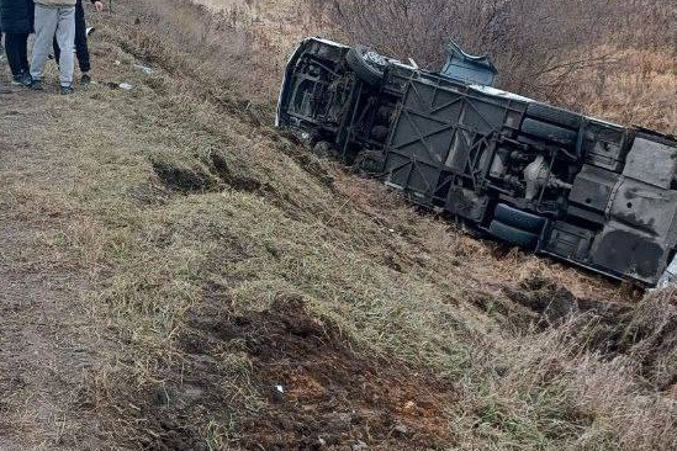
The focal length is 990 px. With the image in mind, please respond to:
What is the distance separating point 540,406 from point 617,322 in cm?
373

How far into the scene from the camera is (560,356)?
623cm

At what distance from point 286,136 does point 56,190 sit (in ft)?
17.8

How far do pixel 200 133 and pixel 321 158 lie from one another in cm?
227

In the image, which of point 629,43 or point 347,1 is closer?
point 347,1

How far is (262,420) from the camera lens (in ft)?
15.5

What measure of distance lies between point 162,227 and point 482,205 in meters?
5.02

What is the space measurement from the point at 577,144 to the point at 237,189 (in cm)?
359

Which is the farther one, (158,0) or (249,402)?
(158,0)

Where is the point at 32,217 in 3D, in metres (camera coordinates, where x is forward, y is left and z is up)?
(6.69, 2.04, 0.05)

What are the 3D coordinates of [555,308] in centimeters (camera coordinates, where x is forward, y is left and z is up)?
(909, -201, -77)

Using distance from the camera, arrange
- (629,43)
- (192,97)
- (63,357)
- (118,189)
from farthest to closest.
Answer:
(629,43) > (192,97) > (118,189) > (63,357)

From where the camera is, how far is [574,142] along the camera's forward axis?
10.1 metres

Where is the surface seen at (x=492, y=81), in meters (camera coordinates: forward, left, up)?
(11.91, -1.85, 1.72)

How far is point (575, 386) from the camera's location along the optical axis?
5.74 metres

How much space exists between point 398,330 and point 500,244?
474 centimetres

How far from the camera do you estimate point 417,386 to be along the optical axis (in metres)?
5.47

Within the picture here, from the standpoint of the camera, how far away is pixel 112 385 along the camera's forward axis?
15.2 feet

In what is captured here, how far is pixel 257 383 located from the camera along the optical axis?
5.02 m

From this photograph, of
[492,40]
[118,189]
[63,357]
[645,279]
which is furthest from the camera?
[492,40]

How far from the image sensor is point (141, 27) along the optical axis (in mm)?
18164

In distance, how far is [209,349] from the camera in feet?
17.0

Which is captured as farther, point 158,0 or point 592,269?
point 158,0
